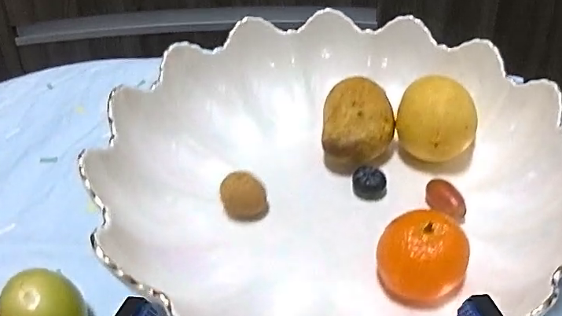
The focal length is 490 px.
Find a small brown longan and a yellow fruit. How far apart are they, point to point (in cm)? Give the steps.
Small brown longan: at (243, 195), depth ~ 27.3 cm
Yellow fruit: at (435, 116), depth ~ 28.7 cm
Gap in the image plane ~ 12.4 cm
Depth gap = 28.7 - 27.3 = 1.4 cm
Straight-line distance = sqrt(gap in the image plane**2 + depth gap**2) = sqrt(12.4**2 + 1.4**2) = 12.5 cm
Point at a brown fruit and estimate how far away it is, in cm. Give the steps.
Position in the image: (357, 119)
Edge pixels: (323, 122), (394, 122)
Span in the image = 394 - 323 = 71 px
True span ~ 4.5 cm
Depth = focal length * true span / span in the image = 490 * 4.5 / 71 = 31.1 cm
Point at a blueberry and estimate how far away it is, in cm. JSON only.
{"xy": [369, 181], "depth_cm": 29.0}
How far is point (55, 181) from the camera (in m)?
0.315
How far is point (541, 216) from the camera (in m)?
0.248
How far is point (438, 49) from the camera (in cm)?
34.0
